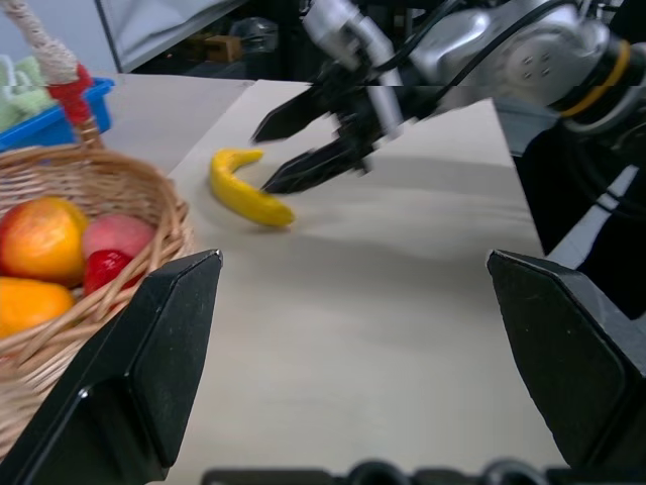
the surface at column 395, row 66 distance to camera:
27.9 cm
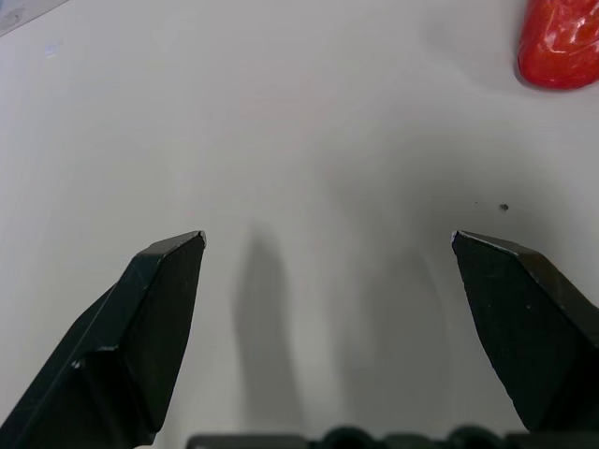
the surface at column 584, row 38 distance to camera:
12.5 cm
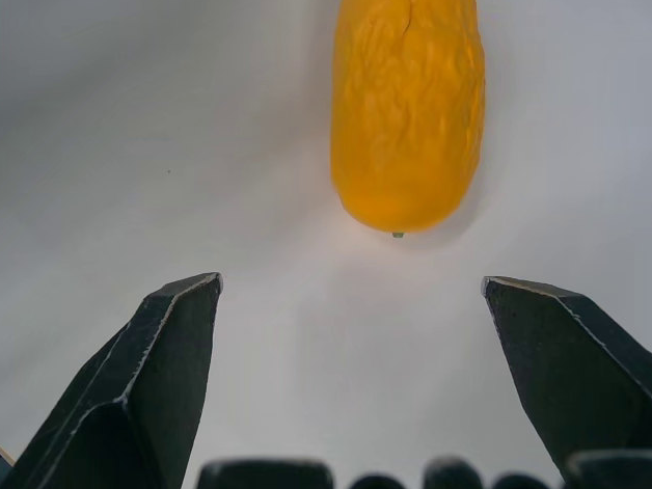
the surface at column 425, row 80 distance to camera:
12.0 cm
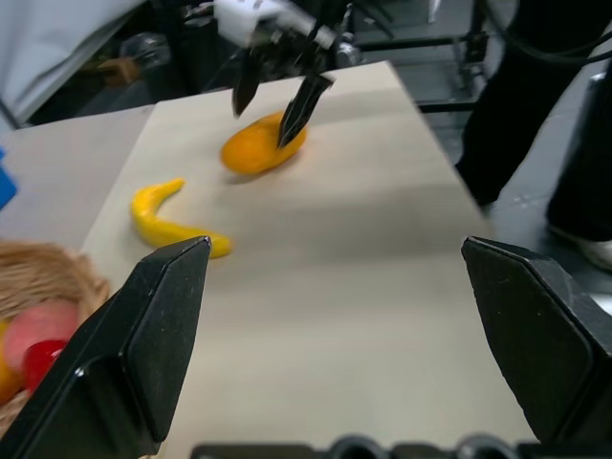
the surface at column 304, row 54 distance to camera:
32.0 cm
